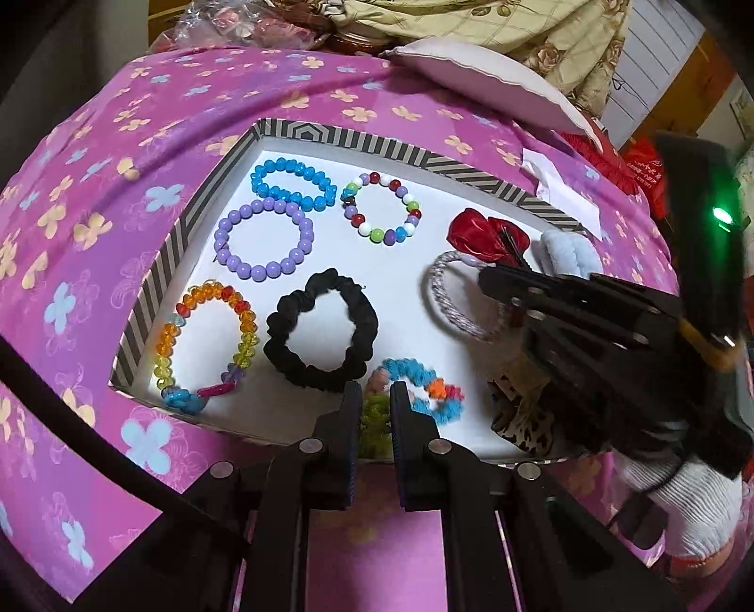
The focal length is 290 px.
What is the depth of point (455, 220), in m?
0.22
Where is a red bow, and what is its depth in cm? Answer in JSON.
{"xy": [472, 234], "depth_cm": 21.7}
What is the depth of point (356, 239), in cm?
19.8
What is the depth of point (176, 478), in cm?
10.8
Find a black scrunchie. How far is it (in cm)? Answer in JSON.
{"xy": [281, 321], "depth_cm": 15.0}
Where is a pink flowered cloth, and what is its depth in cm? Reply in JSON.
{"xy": [160, 151], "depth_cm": 17.8}
